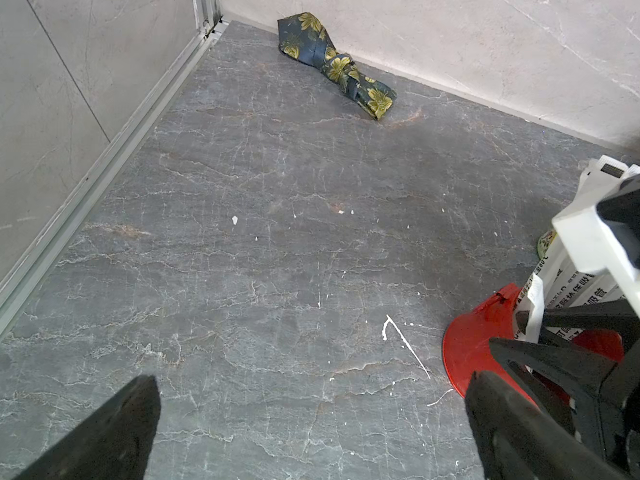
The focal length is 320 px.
Which one is more in the foreground, pixel (23, 419) or pixel (382, 26)?

pixel (23, 419)

Measure how far pixel (125, 409) and pixel (306, 105) are from each other. [cm]

approximately 45 cm

Along the viewing direction, how far away is pixel (306, 105)? [cm]

approximately 47 cm

